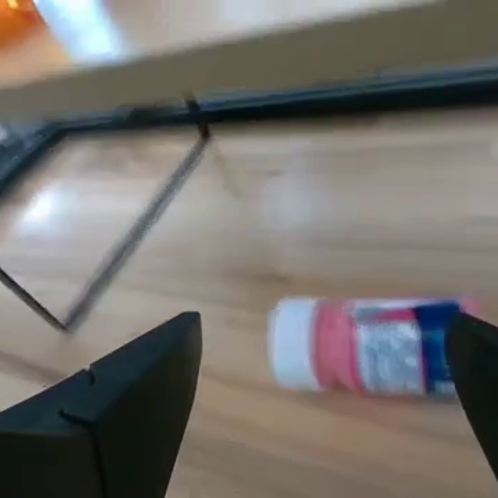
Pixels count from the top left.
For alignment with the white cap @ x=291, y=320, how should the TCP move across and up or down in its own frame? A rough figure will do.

0.01 m to the left, 0.04 m down

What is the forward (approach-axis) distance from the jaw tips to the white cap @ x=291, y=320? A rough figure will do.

approximately 0.07 m

